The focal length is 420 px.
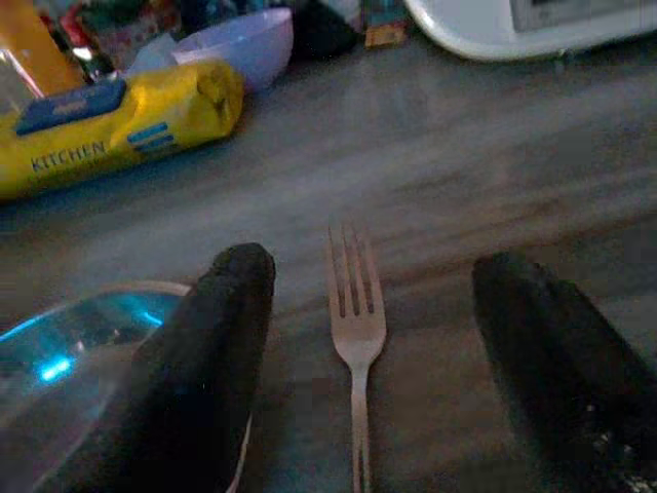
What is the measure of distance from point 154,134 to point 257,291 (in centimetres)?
26.2

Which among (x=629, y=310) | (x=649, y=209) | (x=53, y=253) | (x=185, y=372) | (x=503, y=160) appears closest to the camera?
(x=185, y=372)

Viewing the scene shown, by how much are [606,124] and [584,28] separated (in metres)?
0.091

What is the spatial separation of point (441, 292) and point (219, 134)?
8.86 inches

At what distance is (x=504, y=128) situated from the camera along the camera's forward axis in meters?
0.257

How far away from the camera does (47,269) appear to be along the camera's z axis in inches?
10.17

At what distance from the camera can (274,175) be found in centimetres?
28.2

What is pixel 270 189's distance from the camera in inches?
10.59

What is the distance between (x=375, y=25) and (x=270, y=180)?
0.297 m

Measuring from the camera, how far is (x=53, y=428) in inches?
6.11

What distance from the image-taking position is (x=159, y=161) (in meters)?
0.344

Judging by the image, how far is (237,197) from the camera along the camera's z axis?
27.1cm

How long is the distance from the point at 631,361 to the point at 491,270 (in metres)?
0.035

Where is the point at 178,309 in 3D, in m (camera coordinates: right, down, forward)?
(-0.026, 0.012, 0.073)

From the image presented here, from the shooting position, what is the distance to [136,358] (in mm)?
64

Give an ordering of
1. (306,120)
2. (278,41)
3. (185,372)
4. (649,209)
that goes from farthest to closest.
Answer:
(278,41) → (306,120) → (649,209) → (185,372)

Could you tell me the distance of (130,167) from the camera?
34.7cm

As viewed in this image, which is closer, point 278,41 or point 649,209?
point 649,209

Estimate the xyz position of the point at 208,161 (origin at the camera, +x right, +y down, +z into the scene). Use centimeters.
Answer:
(-9.3, -6.2, 32.4)

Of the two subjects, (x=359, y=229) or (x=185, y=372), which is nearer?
(x=185, y=372)

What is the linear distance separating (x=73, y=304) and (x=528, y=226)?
0.657ft

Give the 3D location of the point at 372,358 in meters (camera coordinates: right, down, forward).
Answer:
(0.017, 0.044, 0.152)

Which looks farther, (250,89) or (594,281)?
(250,89)
